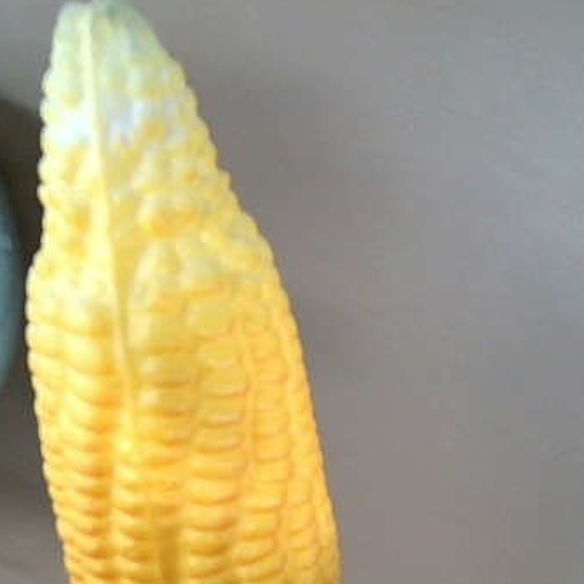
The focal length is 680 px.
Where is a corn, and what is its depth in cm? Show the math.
Position in the image: (175, 408)
Edges: (39, 425), (303, 375)
Span in the image = √((303 − 39)² + (425 − 375)²) = 269 px
Real span ≈ 4.0 cm
Depth = focal length × real span / span in the image = 680 × 4.0 / 269 = 10.1 cm
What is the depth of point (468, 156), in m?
0.299
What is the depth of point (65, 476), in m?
0.101
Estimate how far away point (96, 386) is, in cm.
9.1
